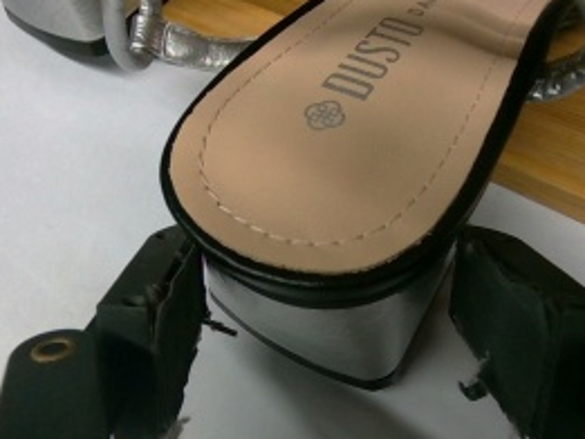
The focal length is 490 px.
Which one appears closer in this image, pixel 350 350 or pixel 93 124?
pixel 350 350

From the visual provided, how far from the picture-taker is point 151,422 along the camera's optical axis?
6.9 cm

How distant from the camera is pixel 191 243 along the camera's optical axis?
0.276 feet

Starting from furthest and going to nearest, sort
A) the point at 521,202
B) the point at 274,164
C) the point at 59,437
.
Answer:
the point at 521,202, the point at 274,164, the point at 59,437

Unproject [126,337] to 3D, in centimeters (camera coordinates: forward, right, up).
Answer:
(6.7, -2.3, -1.6)

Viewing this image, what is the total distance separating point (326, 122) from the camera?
0.086m

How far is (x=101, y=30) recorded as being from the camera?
0.155 metres

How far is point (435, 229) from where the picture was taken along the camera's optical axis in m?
0.073

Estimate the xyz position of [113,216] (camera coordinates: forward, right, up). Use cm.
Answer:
(14.4, -5.3, 0.1)

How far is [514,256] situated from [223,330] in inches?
2.87

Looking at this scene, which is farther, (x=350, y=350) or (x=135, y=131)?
(x=135, y=131)

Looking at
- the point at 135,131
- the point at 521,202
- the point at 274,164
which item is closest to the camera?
the point at 274,164

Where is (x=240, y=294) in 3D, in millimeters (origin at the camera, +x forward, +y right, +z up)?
(81, -9, -13)

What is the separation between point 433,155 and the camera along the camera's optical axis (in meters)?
0.080

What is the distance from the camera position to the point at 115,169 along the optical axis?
0.153m

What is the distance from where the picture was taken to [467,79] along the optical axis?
90 millimetres

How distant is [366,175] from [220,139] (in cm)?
2.6

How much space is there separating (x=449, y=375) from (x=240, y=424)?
0.051m

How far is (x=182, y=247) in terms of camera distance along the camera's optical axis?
0.083 metres

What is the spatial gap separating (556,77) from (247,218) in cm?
7.2

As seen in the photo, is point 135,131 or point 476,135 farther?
point 135,131

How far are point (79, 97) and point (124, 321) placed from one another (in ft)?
0.419

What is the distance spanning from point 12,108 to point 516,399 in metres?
0.176
